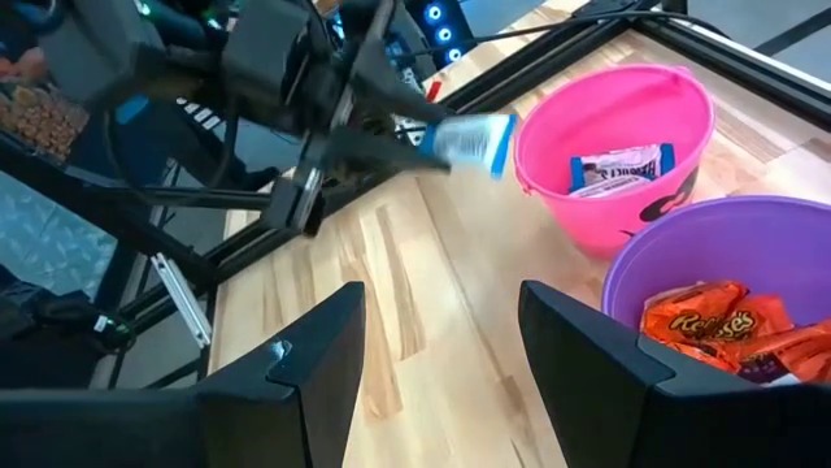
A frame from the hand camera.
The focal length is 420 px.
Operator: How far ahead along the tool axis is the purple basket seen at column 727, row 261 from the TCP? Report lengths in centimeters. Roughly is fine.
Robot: 16 cm
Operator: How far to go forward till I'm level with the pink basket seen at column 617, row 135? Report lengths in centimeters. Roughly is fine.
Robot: 32 cm
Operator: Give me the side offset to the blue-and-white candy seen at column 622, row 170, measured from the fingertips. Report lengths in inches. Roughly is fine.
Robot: right 7 in
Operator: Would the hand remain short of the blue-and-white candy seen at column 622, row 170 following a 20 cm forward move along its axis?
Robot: yes
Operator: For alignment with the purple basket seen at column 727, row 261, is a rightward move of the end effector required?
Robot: yes
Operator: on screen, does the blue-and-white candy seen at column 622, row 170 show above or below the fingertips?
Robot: above
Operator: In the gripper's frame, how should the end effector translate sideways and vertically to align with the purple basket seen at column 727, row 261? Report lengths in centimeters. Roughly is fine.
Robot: right 20 cm; down 6 cm
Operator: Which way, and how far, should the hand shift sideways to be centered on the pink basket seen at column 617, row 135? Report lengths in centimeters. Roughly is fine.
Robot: right 19 cm
